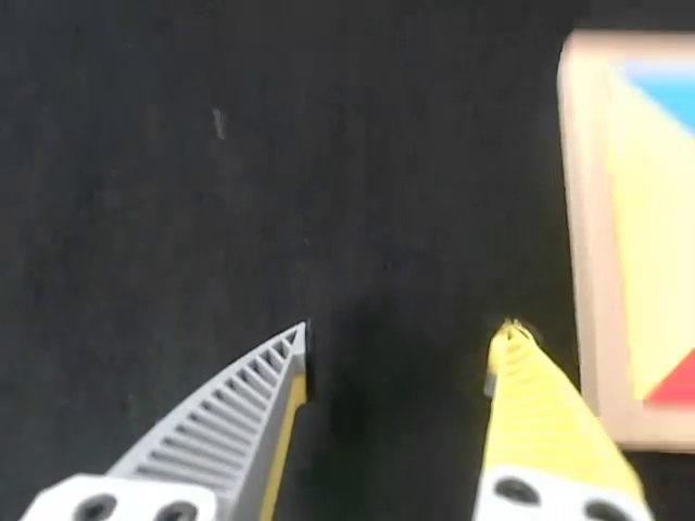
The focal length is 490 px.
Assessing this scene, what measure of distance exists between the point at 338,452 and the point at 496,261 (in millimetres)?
68

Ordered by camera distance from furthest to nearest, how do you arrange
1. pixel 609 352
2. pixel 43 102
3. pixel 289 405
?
pixel 43 102 > pixel 609 352 > pixel 289 405

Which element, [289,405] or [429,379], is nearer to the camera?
[289,405]

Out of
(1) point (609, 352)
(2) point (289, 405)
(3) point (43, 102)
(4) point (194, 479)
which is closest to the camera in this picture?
(4) point (194, 479)

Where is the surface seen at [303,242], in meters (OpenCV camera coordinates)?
(-0.009, -0.003, 0.142)

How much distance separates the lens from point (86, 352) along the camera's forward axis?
138mm

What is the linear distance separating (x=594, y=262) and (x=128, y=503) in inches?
4.95

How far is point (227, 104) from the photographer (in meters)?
0.151

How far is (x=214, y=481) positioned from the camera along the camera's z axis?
79 millimetres

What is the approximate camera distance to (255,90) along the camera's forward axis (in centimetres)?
15.2

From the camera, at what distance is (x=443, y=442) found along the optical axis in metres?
0.131

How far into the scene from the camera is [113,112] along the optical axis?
15.2cm

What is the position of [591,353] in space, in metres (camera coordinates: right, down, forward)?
(0.069, 0.027, 0.133)

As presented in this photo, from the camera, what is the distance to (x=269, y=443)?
94mm

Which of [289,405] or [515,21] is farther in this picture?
[515,21]

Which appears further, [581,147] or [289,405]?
[581,147]

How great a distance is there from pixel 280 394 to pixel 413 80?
0.101m

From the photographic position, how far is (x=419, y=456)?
13.1 cm

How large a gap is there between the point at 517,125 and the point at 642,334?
0.068 metres

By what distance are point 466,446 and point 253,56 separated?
0.424ft

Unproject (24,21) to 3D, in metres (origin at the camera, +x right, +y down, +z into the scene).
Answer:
(-0.101, -0.076, 0.160)

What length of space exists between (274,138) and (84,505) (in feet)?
0.350

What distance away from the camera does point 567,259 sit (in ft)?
0.454
